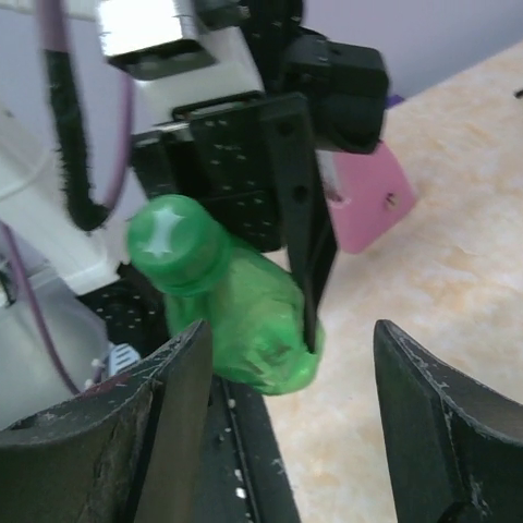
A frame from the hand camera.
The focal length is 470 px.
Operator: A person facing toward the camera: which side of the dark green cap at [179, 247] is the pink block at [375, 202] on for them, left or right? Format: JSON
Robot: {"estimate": "left"}
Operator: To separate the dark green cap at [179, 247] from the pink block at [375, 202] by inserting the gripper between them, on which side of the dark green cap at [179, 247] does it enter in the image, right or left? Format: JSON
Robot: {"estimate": "right"}
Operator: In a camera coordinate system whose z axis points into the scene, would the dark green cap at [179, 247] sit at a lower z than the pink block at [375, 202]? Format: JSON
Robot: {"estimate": "yes"}
